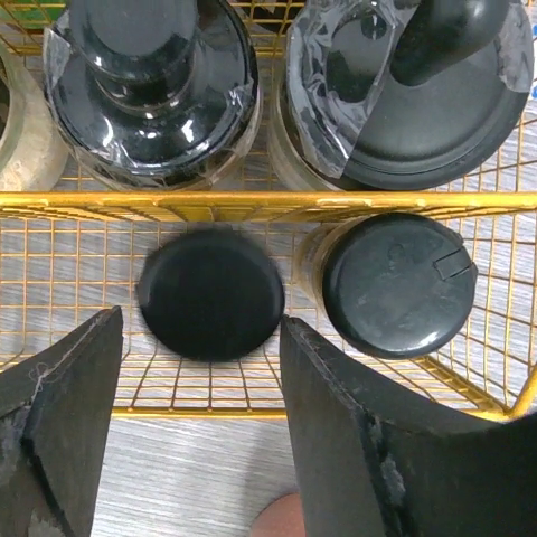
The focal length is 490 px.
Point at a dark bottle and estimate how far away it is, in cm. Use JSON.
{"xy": [151, 67], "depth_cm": 9.5}
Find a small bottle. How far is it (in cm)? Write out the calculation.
Position in the image: (385, 271)
Edges: (375, 215), (400, 358)
Size in pixels = sqrt((400 - 375)**2 + (358 - 215)**2) = 145 px
Physical size ~ 4.0 cm
Distance from the camera = focal length * physical size / size in pixels = 490 * 4.0 / 145 = 13.5 cm
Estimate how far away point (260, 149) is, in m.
0.255
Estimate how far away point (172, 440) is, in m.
0.286
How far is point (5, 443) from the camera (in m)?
0.066
